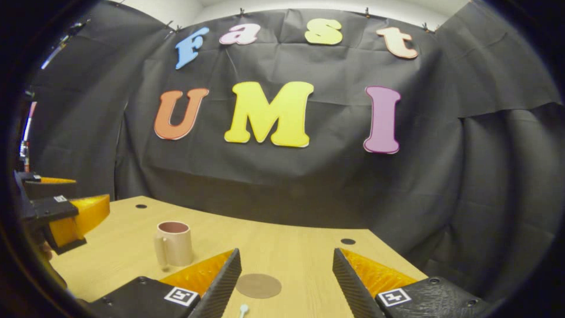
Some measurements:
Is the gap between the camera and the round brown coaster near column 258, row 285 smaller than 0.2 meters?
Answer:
No.
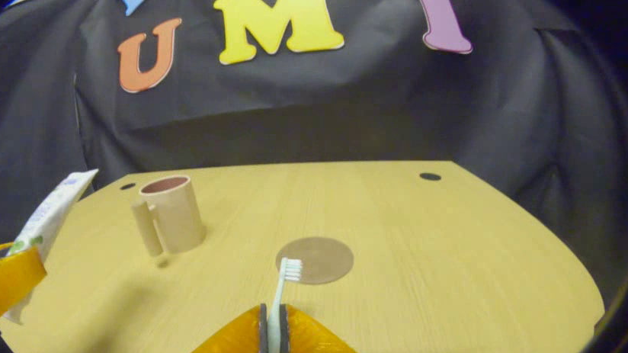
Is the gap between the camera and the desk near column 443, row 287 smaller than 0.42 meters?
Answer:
Yes.
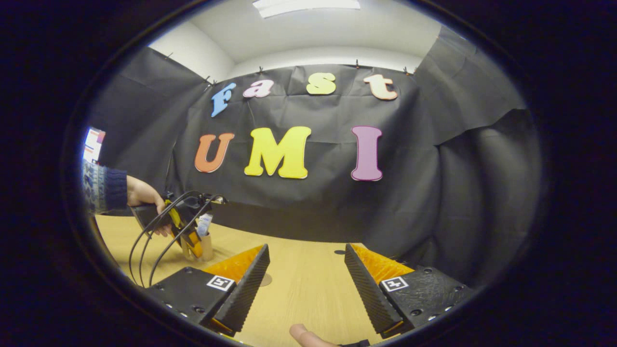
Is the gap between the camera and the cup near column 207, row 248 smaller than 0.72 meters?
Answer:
Yes.
